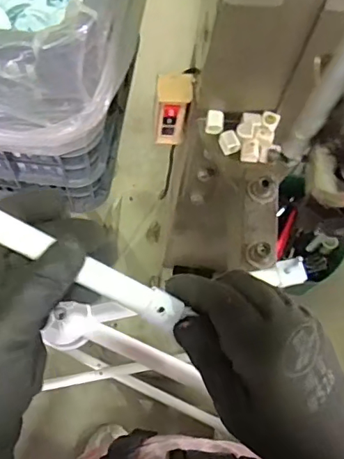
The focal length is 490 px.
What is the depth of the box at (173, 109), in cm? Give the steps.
Edges: (177, 73), (167, 145)
True size ≈ 10.6 cm
Apparent size = √((177 − 167)² + (145 − 73)²) = 73 px
Distance = focal length × true size / apparent size = 490 × 10.6 / 73 = 71.2 cm
